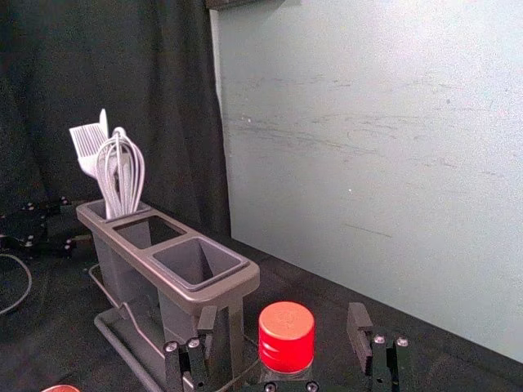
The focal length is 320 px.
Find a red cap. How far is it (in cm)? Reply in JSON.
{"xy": [287, 336], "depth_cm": 15.7}
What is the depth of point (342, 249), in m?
0.818
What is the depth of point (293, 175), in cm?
85.9
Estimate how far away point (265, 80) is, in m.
0.832
